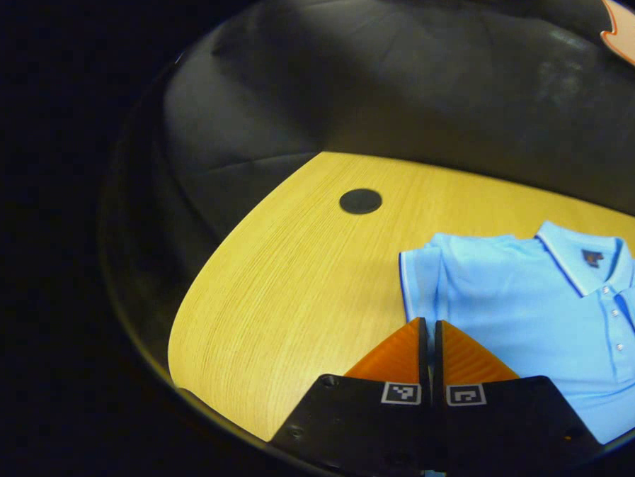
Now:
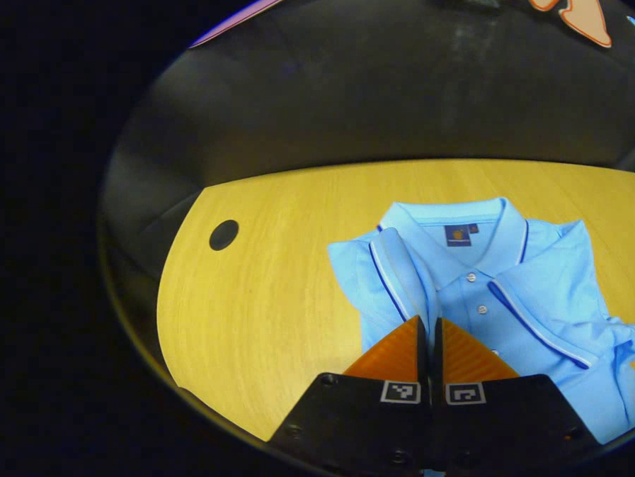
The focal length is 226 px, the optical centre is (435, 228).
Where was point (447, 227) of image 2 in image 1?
[583, 250]
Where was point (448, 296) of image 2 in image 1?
[590, 303]
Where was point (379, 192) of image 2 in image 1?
[527, 209]
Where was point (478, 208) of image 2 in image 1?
[602, 241]
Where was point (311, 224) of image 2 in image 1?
[473, 218]
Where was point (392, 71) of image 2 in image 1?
[563, 112]
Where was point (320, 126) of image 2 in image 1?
[488, 135]
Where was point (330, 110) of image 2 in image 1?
[504, 125]
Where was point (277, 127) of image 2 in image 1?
[447, 120]
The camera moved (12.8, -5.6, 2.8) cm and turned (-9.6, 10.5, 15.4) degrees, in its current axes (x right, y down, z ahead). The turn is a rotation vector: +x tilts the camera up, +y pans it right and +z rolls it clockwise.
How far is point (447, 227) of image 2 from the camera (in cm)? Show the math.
In image 1: (583, 250)
Lens distortion: too large to triangulate
Depth by eye ≈ 25.3 cm
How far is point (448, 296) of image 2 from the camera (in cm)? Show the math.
In image 1: (590, 303)
Lens distortion: too large to triangulate
Depth by eye ≈ 19.4 cm
